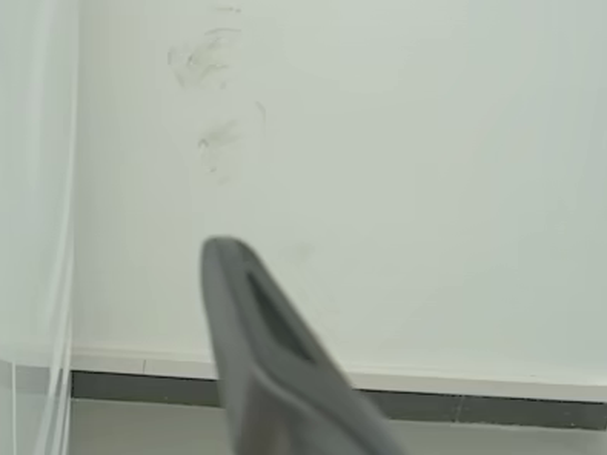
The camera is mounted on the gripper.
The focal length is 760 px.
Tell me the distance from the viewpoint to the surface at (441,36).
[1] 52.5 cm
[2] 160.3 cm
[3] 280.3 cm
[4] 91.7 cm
[4]
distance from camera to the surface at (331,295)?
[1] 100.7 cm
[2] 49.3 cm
[1]
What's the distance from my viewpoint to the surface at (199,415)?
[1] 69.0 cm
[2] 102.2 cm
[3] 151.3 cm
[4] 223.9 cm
[2]
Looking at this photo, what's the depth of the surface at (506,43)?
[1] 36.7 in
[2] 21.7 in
[1]
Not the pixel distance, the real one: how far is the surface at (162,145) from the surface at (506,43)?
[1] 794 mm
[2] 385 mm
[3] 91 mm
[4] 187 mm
[2]
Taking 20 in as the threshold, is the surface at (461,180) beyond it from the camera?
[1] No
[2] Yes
[2]
